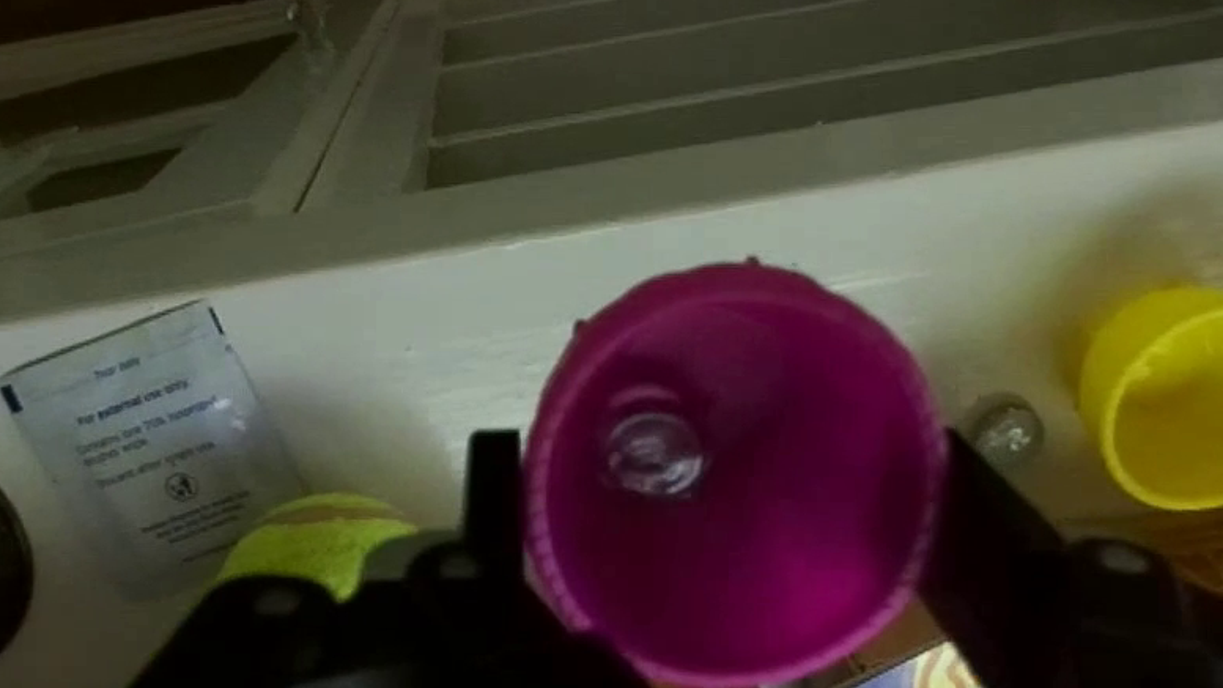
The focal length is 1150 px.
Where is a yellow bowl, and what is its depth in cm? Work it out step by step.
Position in the image: (1204, 391)
Edges: (1207, 288), (1207, 507)
Size in the image = 507 − 288 = 219 px
True size ≈ 5.6 cm
Distance from the camera = focal length × true size / size in the image = 1150 × 5.6 / 219 = 29.4 cm
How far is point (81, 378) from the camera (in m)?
0.310
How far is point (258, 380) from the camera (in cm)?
31.4
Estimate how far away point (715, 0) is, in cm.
112.9
